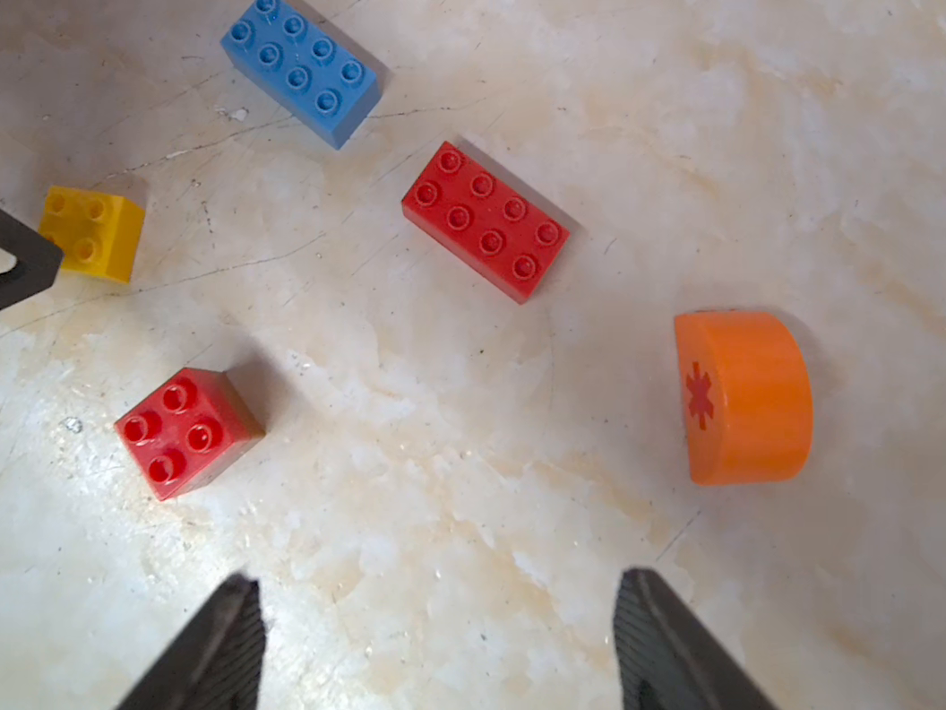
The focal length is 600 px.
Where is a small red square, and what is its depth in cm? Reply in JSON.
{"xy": [190, 427], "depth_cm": 21.1}
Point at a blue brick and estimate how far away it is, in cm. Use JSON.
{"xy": [292, 60], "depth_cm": 26.1}
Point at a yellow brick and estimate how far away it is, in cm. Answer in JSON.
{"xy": [89, 220], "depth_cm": 24.9}
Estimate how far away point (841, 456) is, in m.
0.250
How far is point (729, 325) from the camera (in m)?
0.236
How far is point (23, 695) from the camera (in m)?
0.234
